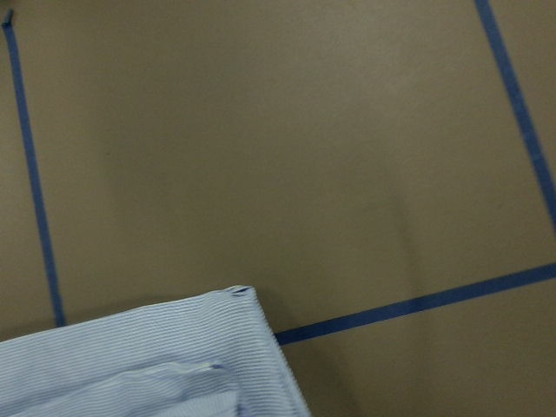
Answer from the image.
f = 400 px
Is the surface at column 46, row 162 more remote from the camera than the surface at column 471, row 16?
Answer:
Yes
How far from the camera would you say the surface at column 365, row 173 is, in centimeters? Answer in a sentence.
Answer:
I'd estimate 30.9 cm.
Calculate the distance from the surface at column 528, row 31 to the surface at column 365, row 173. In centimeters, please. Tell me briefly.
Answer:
roughly 16.0 cm
